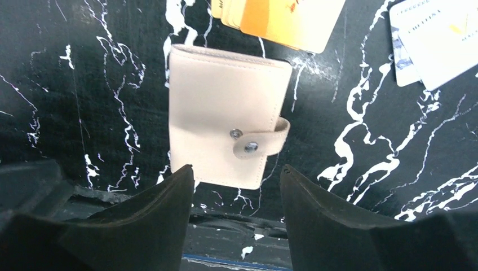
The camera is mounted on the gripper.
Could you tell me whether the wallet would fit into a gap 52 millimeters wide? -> no
